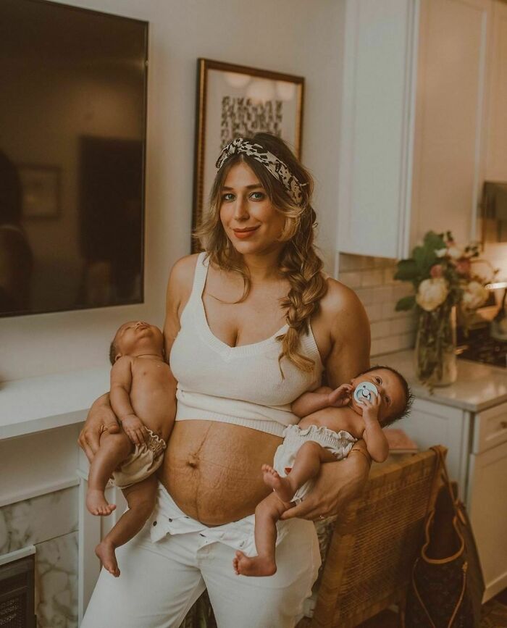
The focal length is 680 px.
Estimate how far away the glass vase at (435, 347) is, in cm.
286.3
